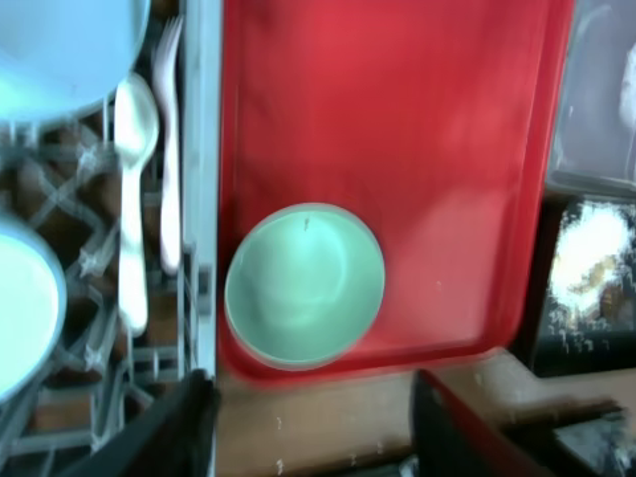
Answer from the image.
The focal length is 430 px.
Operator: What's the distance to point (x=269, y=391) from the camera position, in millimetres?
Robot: The depth is 363 mm.
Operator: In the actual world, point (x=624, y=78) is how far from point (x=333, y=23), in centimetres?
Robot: 29.7 cm
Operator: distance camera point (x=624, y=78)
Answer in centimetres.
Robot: Point (x=624, y=78) sits about 40.9 cm away.
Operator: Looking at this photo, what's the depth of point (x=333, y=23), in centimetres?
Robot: Its depth is about 31.5 cm.
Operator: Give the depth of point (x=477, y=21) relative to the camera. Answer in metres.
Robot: Around 0.352 m.
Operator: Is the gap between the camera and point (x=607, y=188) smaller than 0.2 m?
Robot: No.
